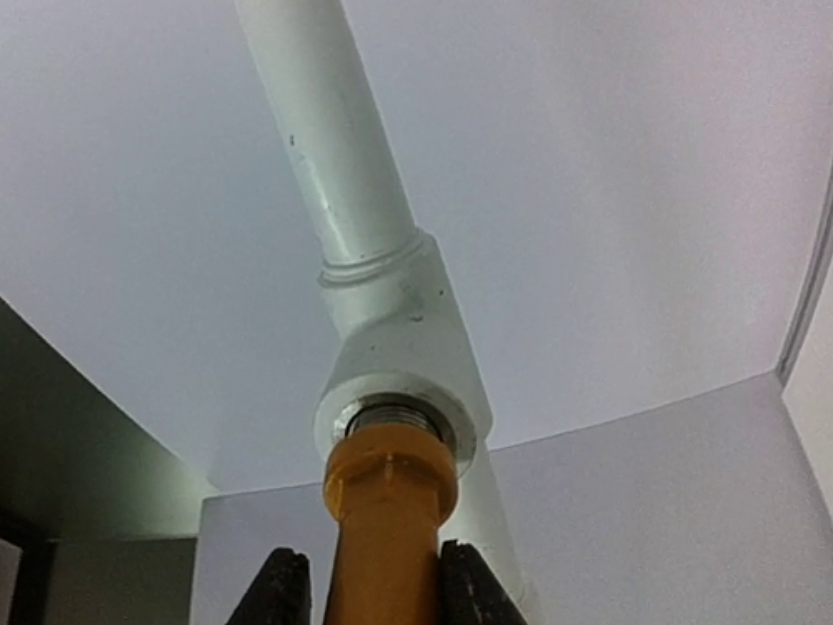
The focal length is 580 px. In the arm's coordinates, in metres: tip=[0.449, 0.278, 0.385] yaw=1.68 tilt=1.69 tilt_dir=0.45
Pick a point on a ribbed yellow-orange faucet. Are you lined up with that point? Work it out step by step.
Ribbed yellow-orange faucet: pixel (392, 474)
Spot straight below the gripper: (436, 564)
Error right in the picture ≈ -0.004 m
Error up in the picture ≈ -0.018 m (as if seen from straight overhead; perspective puts the point's pixel above the landing spot)
Picture right, in the arm's axes = (cos(yaw), sin(yaw)) = (cos(1.68), sin(1.68)) = (-0.109, 0.994)
Picture up, in the arm's axes = (-sin(yaw), cos(yaw)) = (-0.994, -0.109)
Move = error right · picture right + error up · picture up = -0.004 · (-0.109, 0.994) + (-0.018) · (-0.994, -0.109) = (0.018, -0.002) m
Goal = tip + move = (0.449, 0.278) + (0.018, -0.002) = (0.467, 0.276) m
Length of the move = √(0.018² + (-0.002)²) = 0.018 m
Lined up (within 0.02 m)? 0.018 < 0.02, so yes
